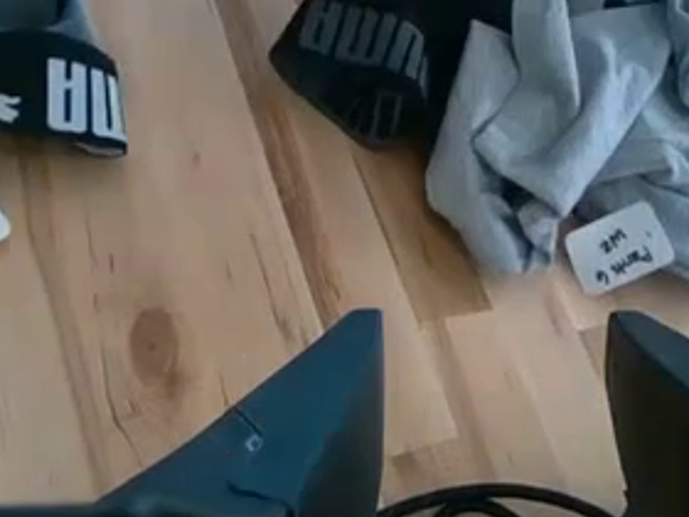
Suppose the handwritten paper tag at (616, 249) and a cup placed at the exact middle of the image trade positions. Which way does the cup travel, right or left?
right

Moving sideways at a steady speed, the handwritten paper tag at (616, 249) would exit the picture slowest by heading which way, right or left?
left

